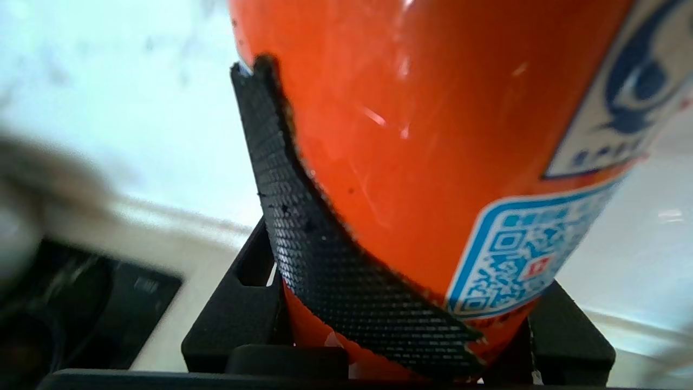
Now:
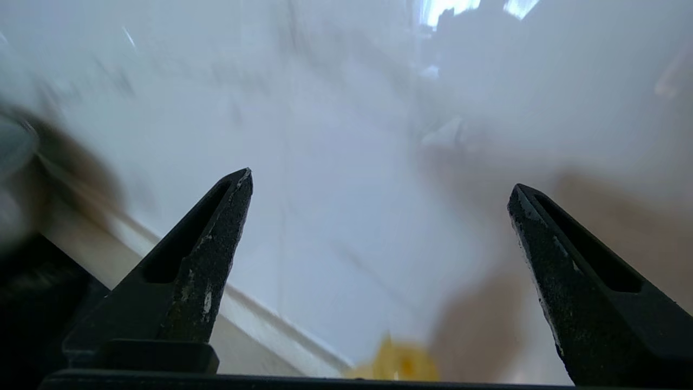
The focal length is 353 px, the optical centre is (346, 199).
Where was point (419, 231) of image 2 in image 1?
hidden
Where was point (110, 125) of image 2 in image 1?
[71, 120]
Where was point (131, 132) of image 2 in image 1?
[95, 122]
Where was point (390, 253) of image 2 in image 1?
hidden
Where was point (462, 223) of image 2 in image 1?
hidden
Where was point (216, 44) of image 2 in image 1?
[148, 17]
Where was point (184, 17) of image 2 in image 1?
out of view
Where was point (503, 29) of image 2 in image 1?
out of view
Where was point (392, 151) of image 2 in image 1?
hidden
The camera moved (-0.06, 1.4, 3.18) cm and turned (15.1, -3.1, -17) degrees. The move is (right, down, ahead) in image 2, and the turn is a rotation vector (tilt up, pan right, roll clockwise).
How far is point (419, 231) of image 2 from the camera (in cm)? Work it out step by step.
Match in image 1: hidden, so can't triangulate
Depth: about 22.0 cm
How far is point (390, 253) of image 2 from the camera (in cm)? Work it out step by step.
Match in image 1: hidden, so can't triangulate
Depth: about 24.2 cm
